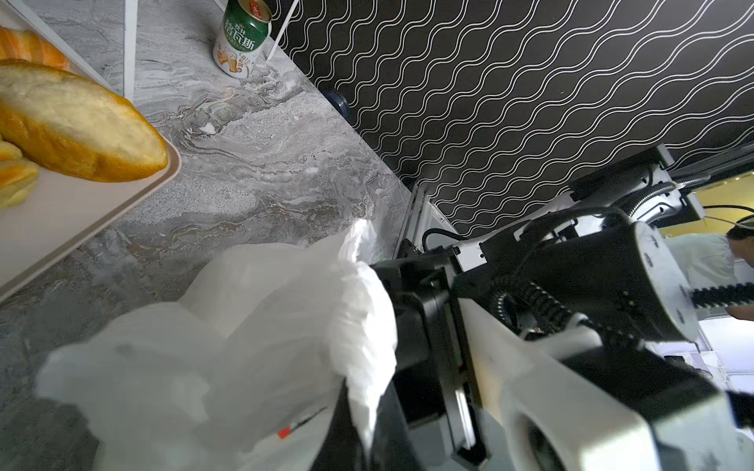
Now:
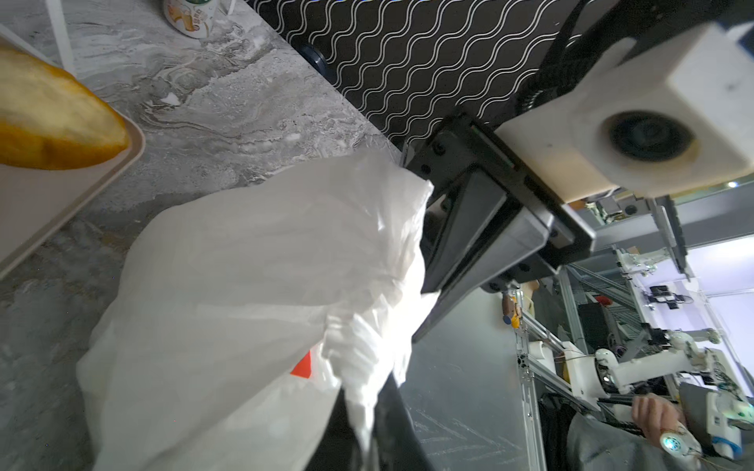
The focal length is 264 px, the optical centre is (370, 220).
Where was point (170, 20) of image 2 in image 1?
[218, 62]
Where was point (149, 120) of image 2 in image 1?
[187, 145]
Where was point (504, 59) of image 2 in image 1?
[512, 118]
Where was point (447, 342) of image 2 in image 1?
hidden
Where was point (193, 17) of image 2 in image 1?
[238, 61]
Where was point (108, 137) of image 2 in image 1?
[151, 157]
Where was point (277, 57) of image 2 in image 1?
[305, 99]
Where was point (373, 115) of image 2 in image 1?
[387, 156]
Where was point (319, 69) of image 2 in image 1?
[342, 111]
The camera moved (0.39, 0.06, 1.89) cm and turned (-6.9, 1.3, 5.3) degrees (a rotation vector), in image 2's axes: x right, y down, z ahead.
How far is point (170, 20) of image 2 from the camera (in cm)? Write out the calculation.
Same point in image 1: (218, 62)
Lens distortion: small, but non-square pixels can throw off triangulation
Depth ~ 39.2 cm
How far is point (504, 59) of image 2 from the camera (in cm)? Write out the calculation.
Same point in image 1: (512, 118)
Lens distortion: small, but non-square pixels can throw off triangulation
Depth ~ 53.0 cm
